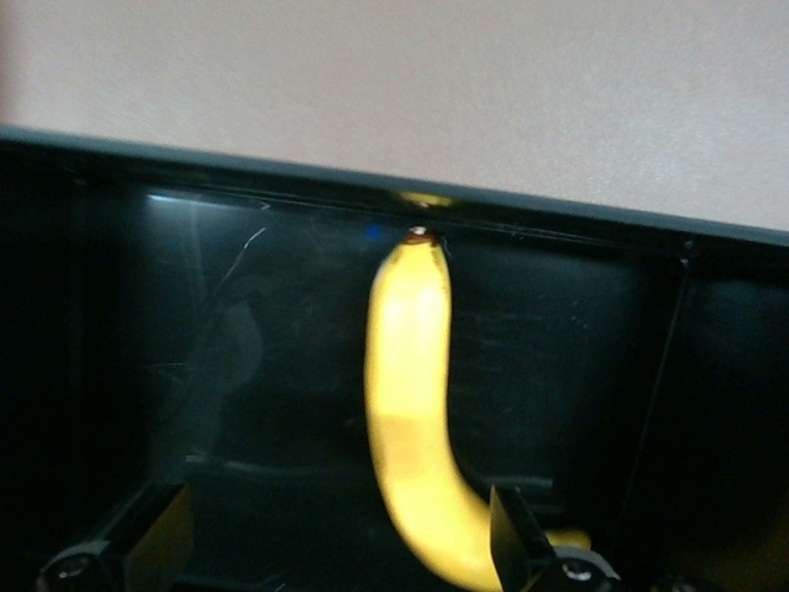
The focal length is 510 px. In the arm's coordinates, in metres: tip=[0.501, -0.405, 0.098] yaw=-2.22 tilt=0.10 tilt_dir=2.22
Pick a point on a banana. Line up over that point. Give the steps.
Banana: pixel (440, 517)
Where the gripper would land: (358, 406)
Offset right in the image ≈ 0.039 m
Offset up in the image ≈ -0.041 m
Image right, in the arm's axes = (cos(yaw), sin(yaw)) = (cos(-2.22), sin(-2.22)) = (-0.605, -0.797)
Image up, in the arm's axes = (-sin(yaw), cos(yaw)) = (0.797, -0.605)
Move = offset right × image right + offset up × image up = 0.039 × (-0.605, -0.797) + (-0.041) × (0.797, -0.605) = (-0.056, -0.006) m
Goal = tip + move = (0.501, -0.405) + (-0.056, -0.006) = (0.445, -0.411) m
Distance to move = √((-0.056)² + (-0.006)²) = 0.056 m
Lined up to begin with (within 0.02 m)? 0.056 ≥ 0.02, so no
